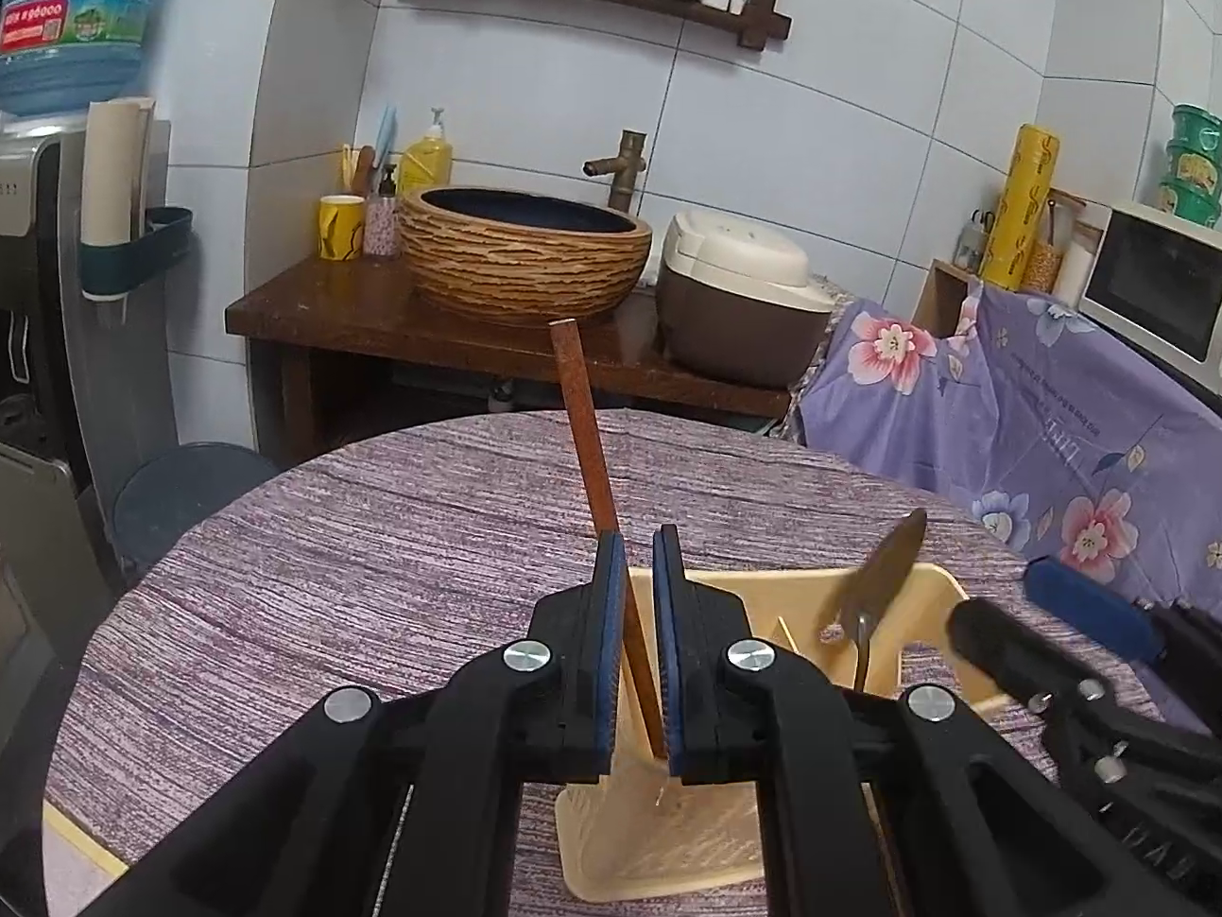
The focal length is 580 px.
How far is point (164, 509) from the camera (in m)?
0.603
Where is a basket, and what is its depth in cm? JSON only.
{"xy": [634, 835], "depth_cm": 14.0}
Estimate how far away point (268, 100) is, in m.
0.607
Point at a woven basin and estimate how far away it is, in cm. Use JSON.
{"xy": [492, 254], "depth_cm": 68.6}
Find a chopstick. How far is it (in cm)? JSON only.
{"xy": [576, 387], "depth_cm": 14.8}
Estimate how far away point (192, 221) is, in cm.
62.7
